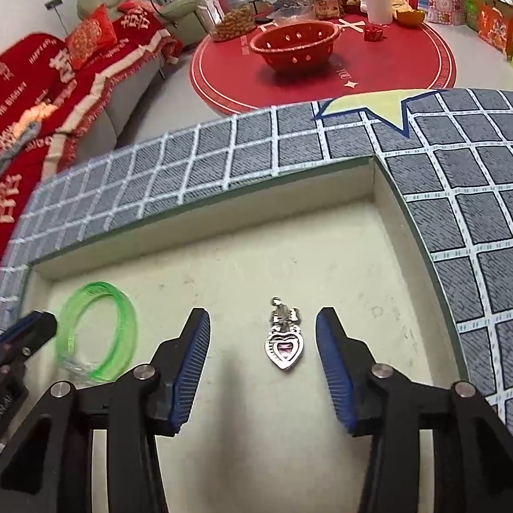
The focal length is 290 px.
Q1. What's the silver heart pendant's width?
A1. The silver heart pendant: about 18 mm.

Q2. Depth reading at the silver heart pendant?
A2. Roughly 138 mm from the viewpoint.

